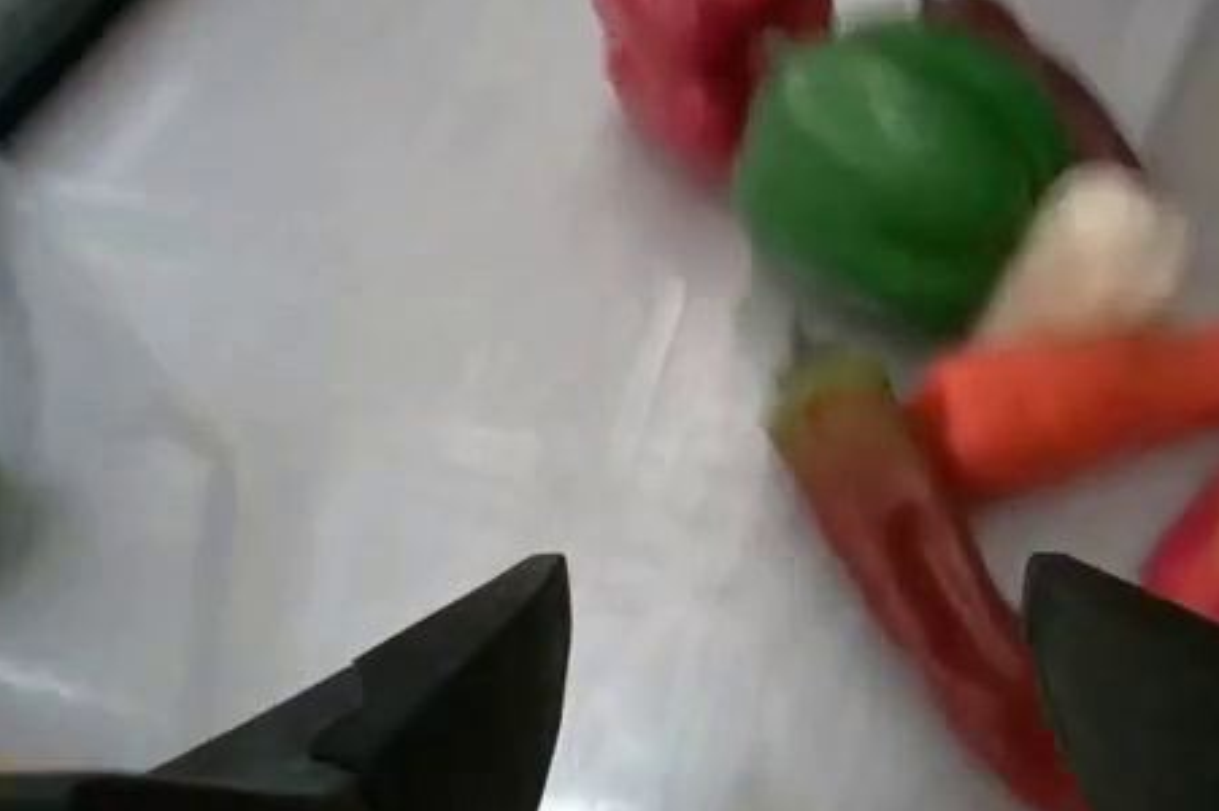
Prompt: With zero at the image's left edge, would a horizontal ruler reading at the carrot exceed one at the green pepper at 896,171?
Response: Yes.

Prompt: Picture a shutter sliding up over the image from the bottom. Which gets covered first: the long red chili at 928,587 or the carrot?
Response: The long red chili.

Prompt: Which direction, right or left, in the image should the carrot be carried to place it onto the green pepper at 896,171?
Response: Left.

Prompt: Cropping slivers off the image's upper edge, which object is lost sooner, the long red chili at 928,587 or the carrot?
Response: The carrot.

